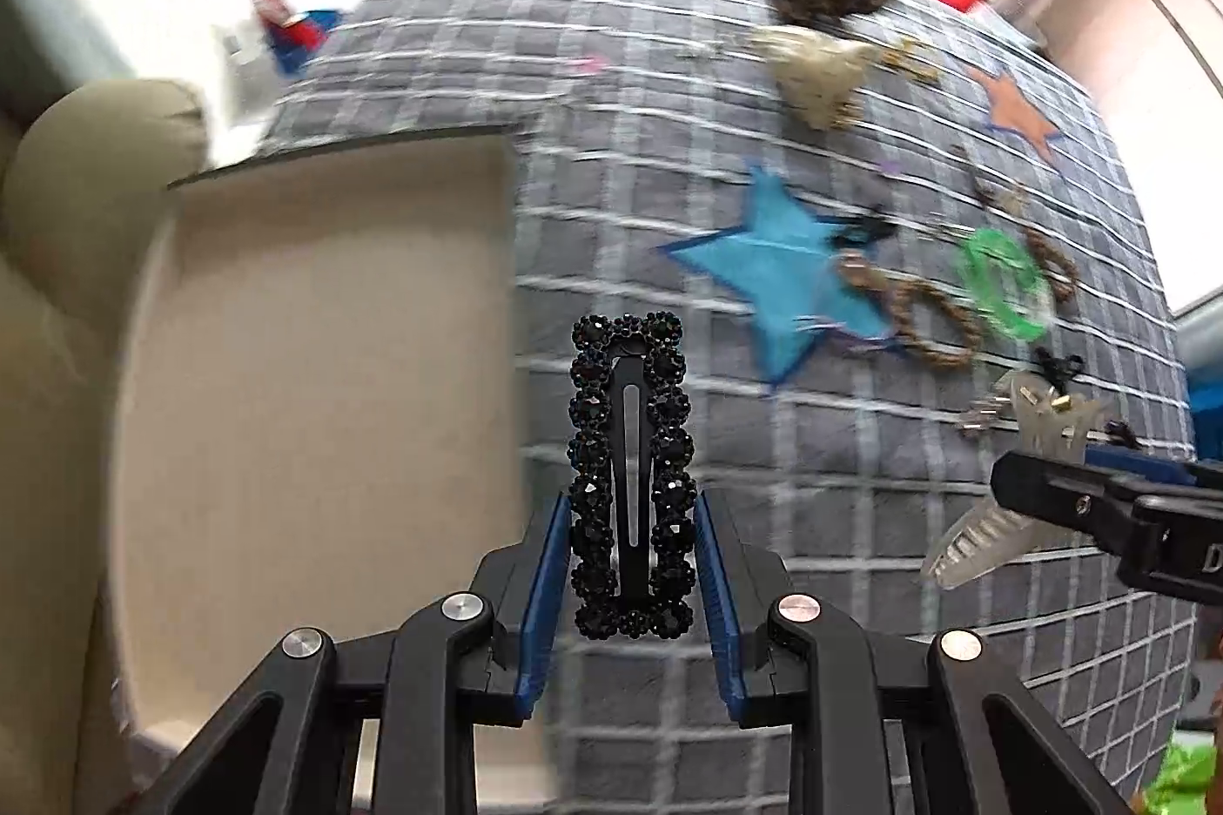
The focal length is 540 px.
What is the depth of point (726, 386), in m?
0.241
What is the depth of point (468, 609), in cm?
7.7
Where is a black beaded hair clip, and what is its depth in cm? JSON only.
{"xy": [634, 596], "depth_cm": 11.6}
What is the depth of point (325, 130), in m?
0.260
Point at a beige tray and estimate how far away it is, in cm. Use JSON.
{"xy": [319, 423], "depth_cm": 20.8}
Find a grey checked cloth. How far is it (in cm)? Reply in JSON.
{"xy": [842, 470], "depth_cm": 23.6}
